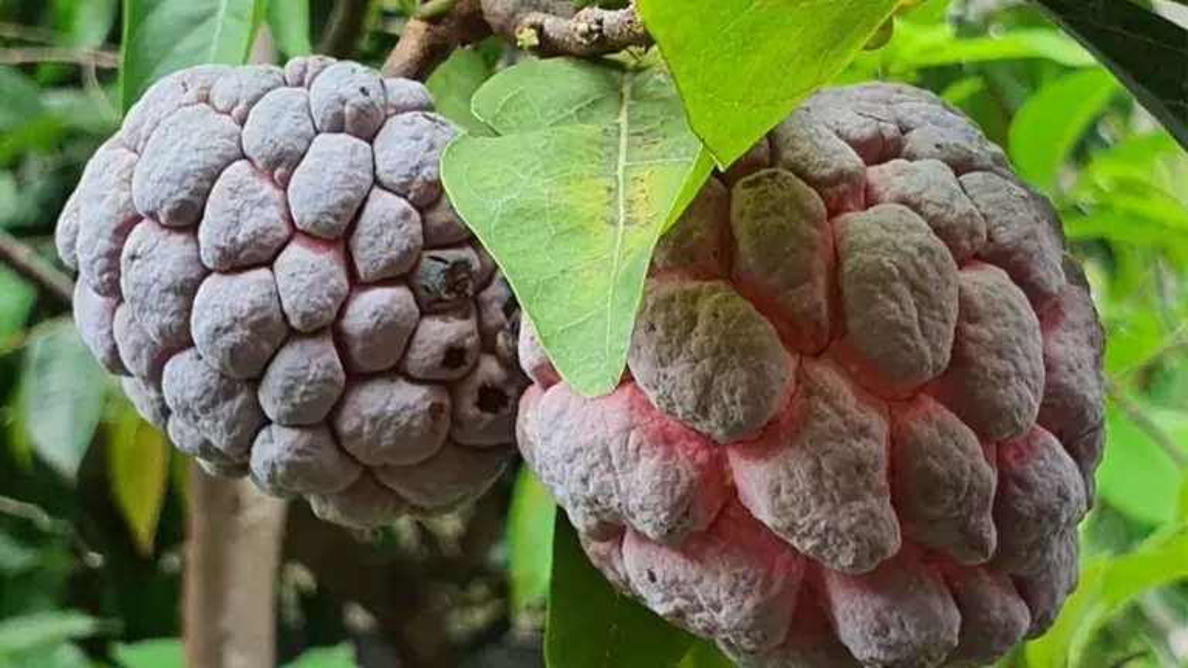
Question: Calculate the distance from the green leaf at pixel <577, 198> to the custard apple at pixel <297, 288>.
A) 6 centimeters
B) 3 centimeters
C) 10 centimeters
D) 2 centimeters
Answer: A

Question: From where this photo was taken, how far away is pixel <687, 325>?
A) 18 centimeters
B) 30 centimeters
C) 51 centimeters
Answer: B

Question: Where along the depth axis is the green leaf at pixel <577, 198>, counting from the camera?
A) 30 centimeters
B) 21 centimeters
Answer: A

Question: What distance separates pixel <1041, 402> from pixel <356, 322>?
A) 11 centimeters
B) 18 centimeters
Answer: A

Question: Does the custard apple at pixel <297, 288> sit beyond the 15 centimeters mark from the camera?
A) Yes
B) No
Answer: A

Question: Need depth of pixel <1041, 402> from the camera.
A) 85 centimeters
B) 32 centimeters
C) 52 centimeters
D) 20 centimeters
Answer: B

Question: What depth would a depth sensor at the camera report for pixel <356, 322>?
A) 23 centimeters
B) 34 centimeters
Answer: B

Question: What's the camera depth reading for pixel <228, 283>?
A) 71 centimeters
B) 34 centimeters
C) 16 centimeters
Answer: B

